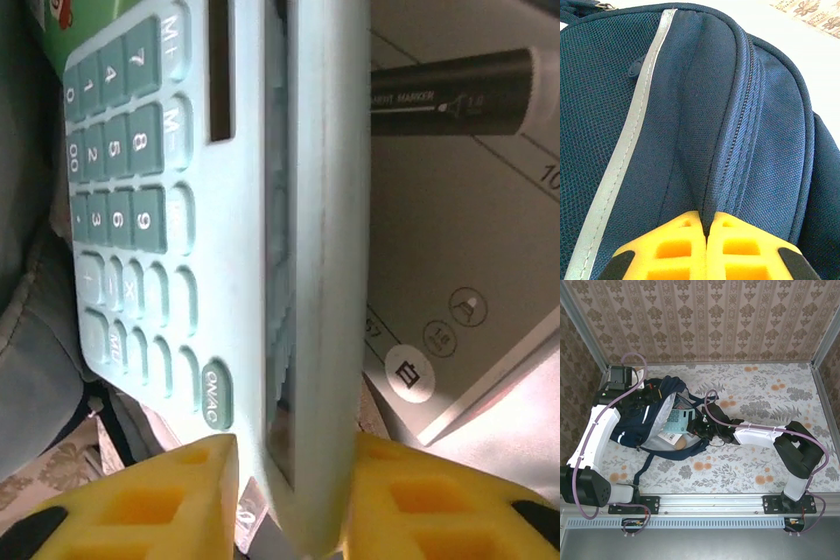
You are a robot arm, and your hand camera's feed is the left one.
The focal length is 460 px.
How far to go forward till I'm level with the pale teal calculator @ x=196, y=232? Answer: Around 3.0 cm.
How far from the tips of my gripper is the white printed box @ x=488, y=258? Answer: Around 5.6 cm.
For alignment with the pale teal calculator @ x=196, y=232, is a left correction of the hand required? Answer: Yep.
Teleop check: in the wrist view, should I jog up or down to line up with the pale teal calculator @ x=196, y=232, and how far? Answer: 3.7 cm up.
